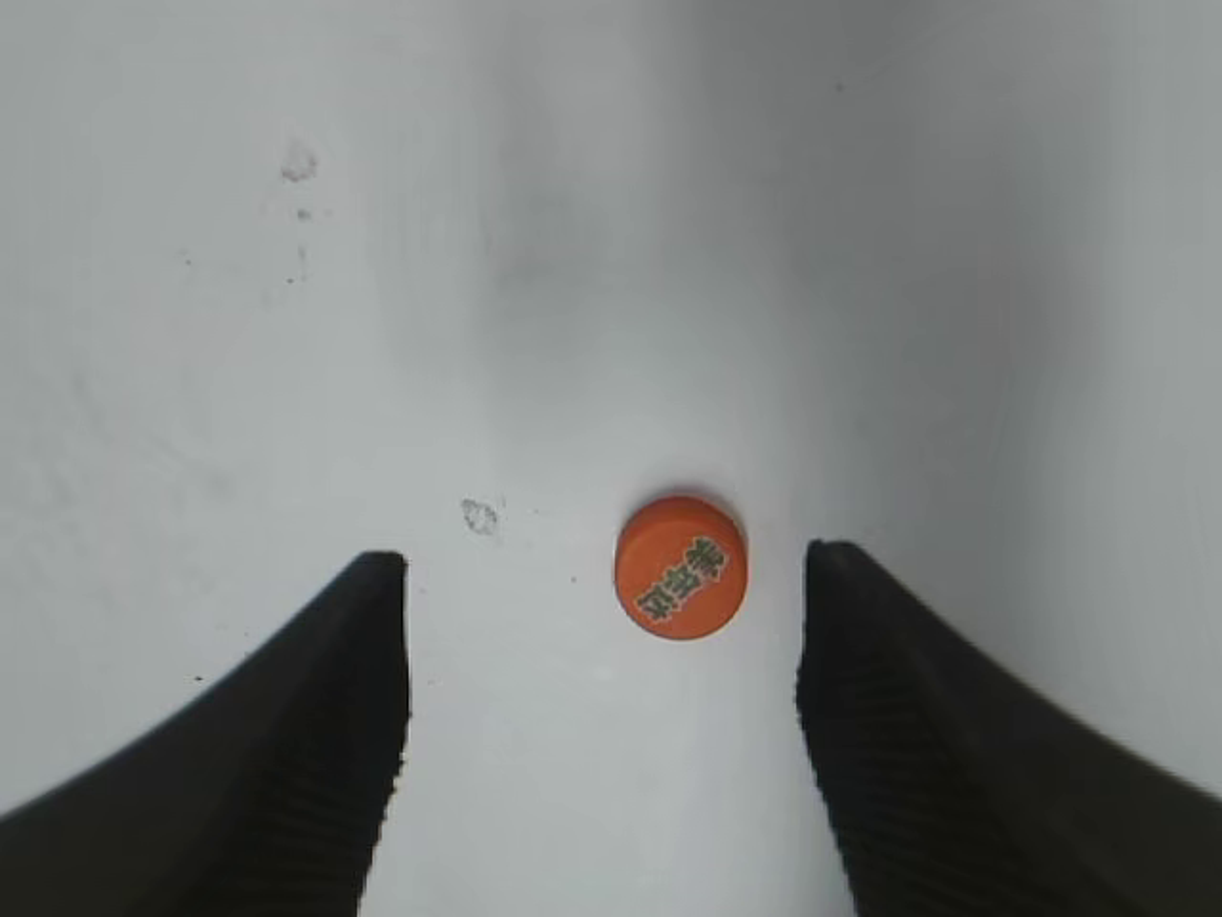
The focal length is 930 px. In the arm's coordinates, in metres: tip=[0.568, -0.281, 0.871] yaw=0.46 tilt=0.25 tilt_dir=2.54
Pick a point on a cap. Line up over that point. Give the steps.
Cap: at (678, 568)
Going straight down, the gripper lands at: (647, 459)
Offset right in the picture ≈ 0.009 m
Offset up in the picture ≈ -0.021 m
Picture right, in the arm's axes = (cos(yaw), sin(yaw)) = (cos(0.46), sin(0.46)) = (0.896, 0.444)
Picture up, in the arm's axes = (-sin(yaw), cos(yaw)) = (-0.444, 0.896)
Move = offset right * picture right + offset up * picture up = 0.009 * (0.896, 0.444) + (-0.021) * (-0.444, 0.896) = (0.017, -0.015) m
New position = tip + move = (0.568, -0.281) + (0.017, -0.015) = (0.585, -0.296) m
Distance to move = sqrt(0.017^2 + (-0.015)^2) = 0.023 m
Lined up already (within 0.02 m)? 0.023 >= 0.02, so no
